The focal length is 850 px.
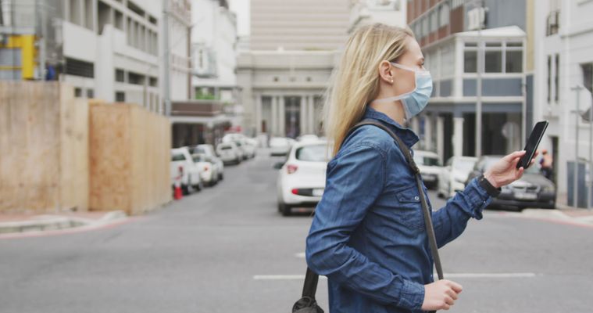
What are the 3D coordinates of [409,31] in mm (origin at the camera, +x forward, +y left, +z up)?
(3014, -400, 443)

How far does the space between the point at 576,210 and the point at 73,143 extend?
11.6m

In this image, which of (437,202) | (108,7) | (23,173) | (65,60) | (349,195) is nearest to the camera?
(349,195)

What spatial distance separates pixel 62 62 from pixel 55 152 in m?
12.0

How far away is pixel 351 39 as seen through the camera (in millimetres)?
2924

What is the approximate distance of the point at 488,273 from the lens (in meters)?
9.66

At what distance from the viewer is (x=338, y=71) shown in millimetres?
2940

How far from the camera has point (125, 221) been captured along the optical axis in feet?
57.9

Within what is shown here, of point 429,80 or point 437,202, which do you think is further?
point 437,202

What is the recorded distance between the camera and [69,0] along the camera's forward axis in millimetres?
36899

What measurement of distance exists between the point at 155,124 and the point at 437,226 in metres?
19.8

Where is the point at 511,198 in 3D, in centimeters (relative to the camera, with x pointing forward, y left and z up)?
(2140, -546, -106)

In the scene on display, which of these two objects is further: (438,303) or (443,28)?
(443,28)

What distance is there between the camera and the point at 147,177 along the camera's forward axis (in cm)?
2136

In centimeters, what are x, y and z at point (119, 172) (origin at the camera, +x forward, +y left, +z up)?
(1962, 408, -37)

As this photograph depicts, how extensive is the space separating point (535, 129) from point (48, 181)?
1608 cm

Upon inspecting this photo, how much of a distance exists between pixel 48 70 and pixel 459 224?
85.2 feet

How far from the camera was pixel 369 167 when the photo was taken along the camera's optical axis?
2649 millimetres

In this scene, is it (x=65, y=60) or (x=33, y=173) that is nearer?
(x=33, y=173)

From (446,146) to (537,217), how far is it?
117 ft

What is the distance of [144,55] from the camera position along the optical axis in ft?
181

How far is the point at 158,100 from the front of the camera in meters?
59.6

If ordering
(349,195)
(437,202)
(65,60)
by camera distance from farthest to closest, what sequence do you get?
(65,60)
(437,202)
(349,195)
